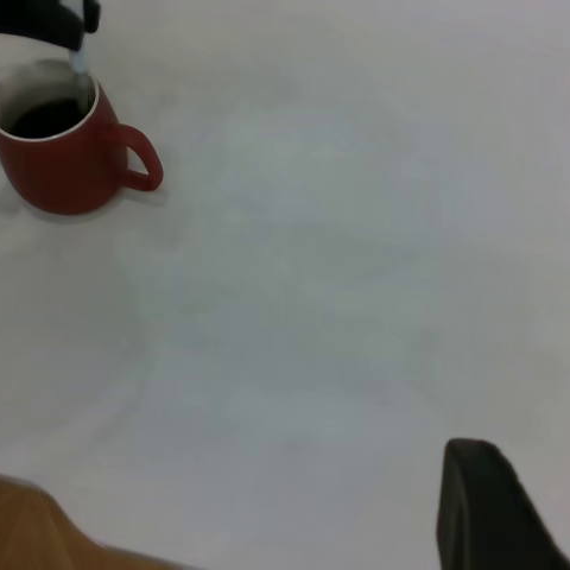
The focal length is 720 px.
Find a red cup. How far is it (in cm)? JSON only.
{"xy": [67, 172], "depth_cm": 52.5}
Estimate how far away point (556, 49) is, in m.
0.66
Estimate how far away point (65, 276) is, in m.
0.55
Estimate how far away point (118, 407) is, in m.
0.49
